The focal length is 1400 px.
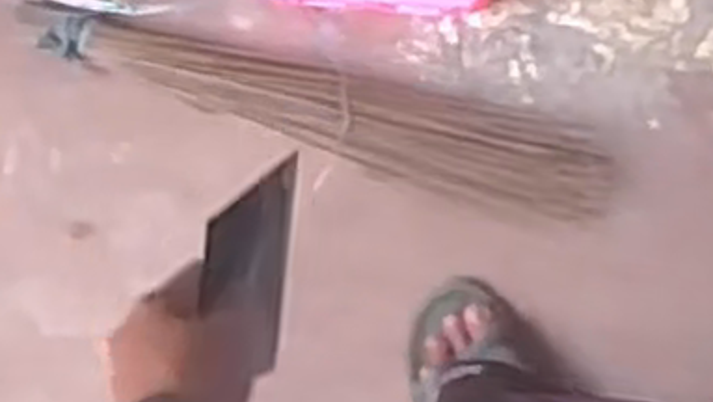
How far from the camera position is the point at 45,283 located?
144.3 cm

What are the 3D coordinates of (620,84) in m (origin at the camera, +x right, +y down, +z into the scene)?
(0.262, -0.116, 1.389)

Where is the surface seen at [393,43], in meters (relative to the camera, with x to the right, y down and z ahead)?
(0.038, -0.161, 1.424)

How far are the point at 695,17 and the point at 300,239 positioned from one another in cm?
44.8

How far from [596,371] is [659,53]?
12.71 inches

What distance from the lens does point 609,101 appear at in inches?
54.65

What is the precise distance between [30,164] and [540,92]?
0.526 meters

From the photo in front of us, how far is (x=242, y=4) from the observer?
55.20 inches

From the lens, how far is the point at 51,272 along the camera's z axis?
1.443 meters

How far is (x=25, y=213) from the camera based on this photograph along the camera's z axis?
4.720ft

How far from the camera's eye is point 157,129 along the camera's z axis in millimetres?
1438

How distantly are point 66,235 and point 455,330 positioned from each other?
40.9 centimetres

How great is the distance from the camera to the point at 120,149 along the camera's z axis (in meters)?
1.436

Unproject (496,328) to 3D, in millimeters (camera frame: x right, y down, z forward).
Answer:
(139, 126, 1410)

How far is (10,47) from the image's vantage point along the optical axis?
142.8 cm

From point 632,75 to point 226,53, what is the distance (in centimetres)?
40.3

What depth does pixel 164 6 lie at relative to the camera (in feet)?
4.476
